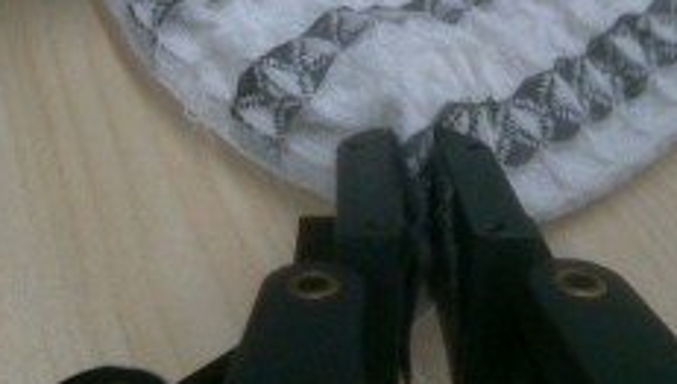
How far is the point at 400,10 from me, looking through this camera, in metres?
0.132 metres.
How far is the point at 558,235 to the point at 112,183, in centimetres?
8.6 centimetres.
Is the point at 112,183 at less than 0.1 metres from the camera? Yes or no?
No.
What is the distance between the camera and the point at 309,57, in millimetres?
111 millimetres.
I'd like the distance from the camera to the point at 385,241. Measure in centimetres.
7.1 centimetres.
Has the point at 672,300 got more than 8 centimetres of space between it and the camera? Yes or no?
Yes.
